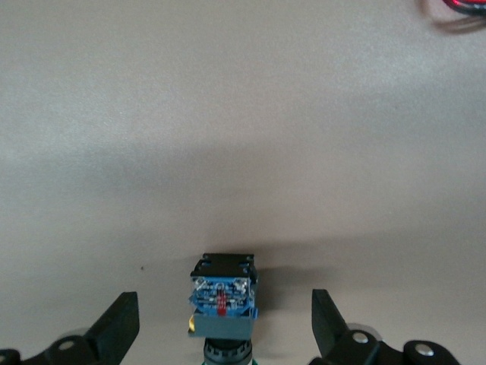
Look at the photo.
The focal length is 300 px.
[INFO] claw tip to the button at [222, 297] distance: 5 mm
